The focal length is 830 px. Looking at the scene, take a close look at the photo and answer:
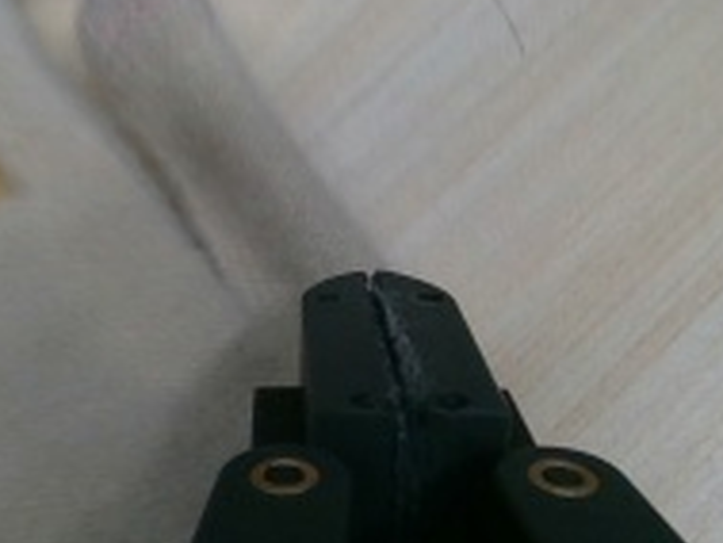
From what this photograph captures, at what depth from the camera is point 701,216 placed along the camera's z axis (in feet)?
0.434

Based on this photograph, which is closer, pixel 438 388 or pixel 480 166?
pixel 438 388

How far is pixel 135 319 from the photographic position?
0.342 ft

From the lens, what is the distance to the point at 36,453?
0.096 m

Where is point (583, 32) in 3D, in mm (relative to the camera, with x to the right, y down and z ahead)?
(37, -40, 143)

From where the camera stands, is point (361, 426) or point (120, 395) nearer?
point (361, 426)

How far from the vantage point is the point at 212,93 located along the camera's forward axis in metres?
0.115

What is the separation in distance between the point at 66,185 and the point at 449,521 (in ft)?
0.224

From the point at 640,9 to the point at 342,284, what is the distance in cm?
8.2

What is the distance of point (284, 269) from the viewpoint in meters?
0.109

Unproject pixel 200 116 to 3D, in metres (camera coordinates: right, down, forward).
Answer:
(-0.022, -0.021, 0.114)

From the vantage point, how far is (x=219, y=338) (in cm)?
10.5

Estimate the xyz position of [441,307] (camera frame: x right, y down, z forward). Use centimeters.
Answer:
(0.9, 0.4, 9.4)

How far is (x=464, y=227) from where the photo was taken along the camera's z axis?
13.0cm

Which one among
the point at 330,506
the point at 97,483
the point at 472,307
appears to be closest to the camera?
the point at 330,506

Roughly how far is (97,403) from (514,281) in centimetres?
6.4

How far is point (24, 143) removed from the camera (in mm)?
112

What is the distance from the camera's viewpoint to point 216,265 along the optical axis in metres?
0.111

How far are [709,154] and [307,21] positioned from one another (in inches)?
2.71

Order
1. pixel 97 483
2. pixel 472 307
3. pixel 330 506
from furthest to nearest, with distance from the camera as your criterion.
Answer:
pixel 472 307 → pixel 97 483 → pixel 330 506

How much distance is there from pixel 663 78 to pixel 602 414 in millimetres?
57

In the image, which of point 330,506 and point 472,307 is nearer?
point 330,506

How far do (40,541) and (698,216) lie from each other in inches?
4.13
